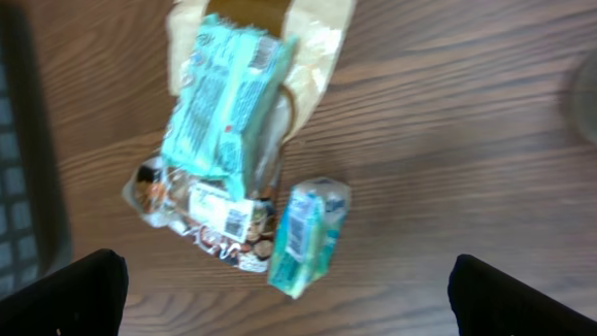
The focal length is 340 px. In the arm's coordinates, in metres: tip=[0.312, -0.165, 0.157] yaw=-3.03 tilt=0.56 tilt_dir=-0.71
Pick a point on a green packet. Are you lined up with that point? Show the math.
Green packet: pixel (319, 202)
Spot straight below the gripper: (370, 187)
Offset right in the picture ≈ -0.023 m
Offset up in the picture ≈ -0.004 m
Picture right, in the arm's axes = (cos(yaw), sin(yaw)) = (cos(-3.03), sin(-3.03)) = (-0.994, -0.111)
Picture up, in the arm's axes = (-sin(yaw), cos(yaw)) = (0.111, -0.994)
Move = offset right * picture right + offset up * picture up = -0.023 * (-0.994, -0.111) + (-0.004) * (0.111, -0.994) = (0.022, 0.007) m
Goal = tip + move = (0.312, -0.165) + (0.022, 0.007) = (0.334, -0.158) m
Length of the move = sqrt(0.022^2 + 0.007^2) = 0.023 m
Lined up (within 0.02 m)? 0.023 >= 0.02, so no
